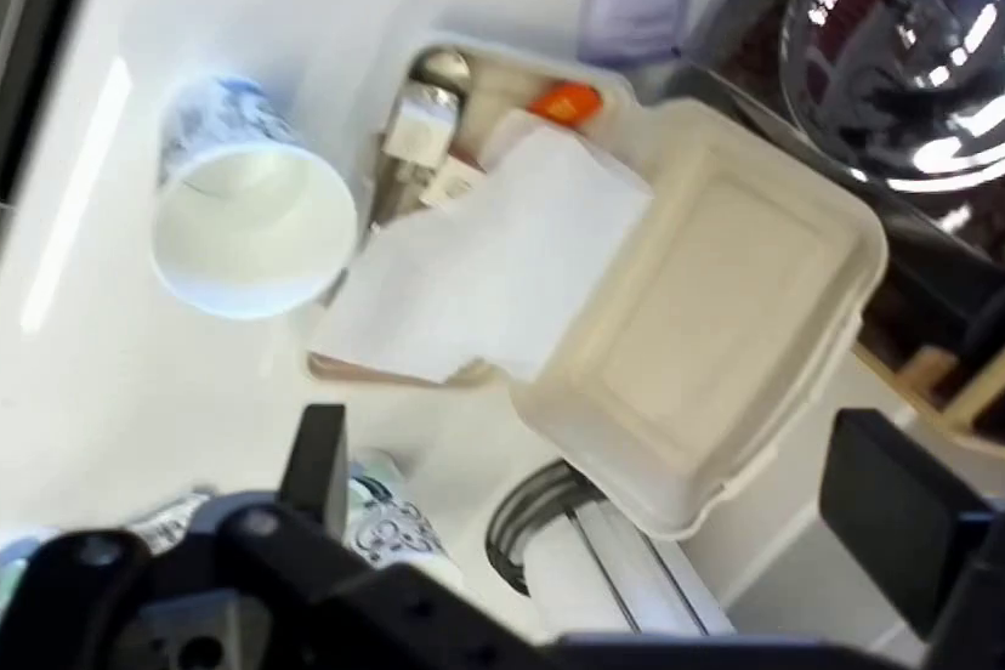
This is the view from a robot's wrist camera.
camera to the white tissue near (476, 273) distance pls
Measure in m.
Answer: ~0.534 meters
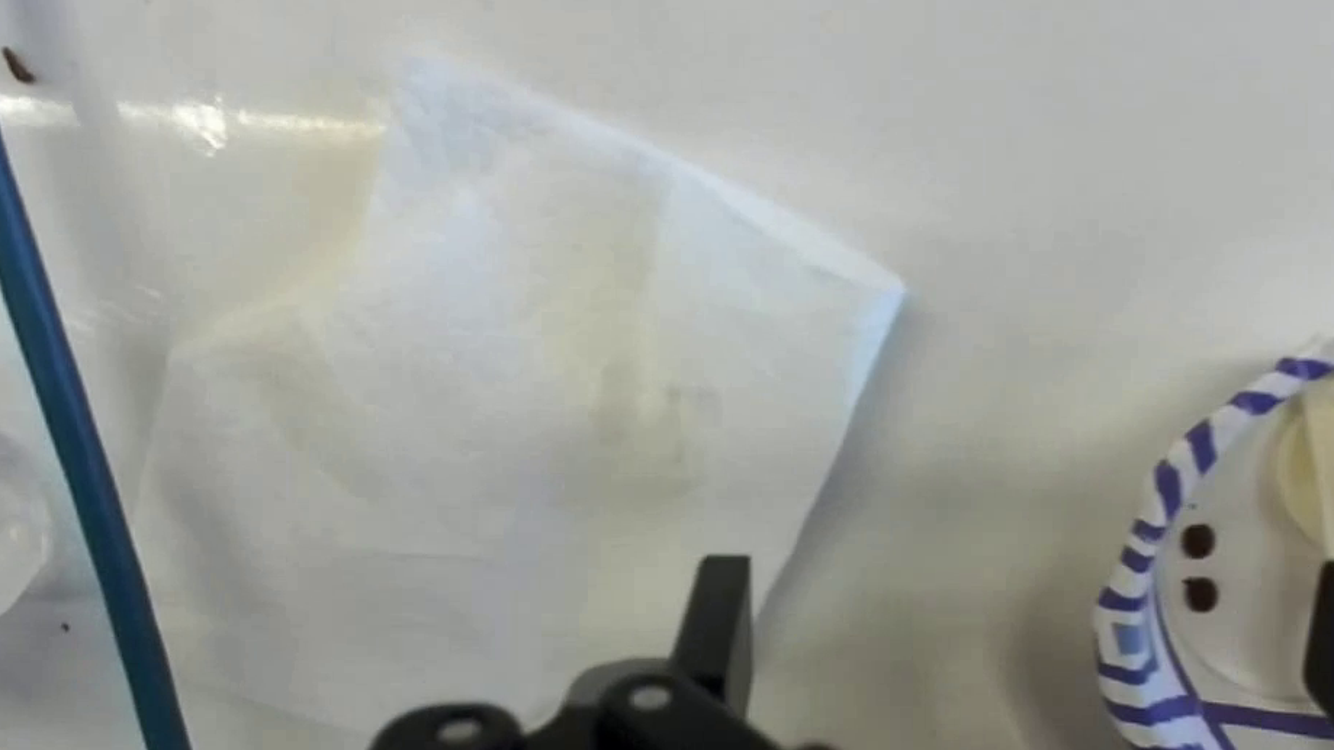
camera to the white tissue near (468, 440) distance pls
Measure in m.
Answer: ~0.267 meters
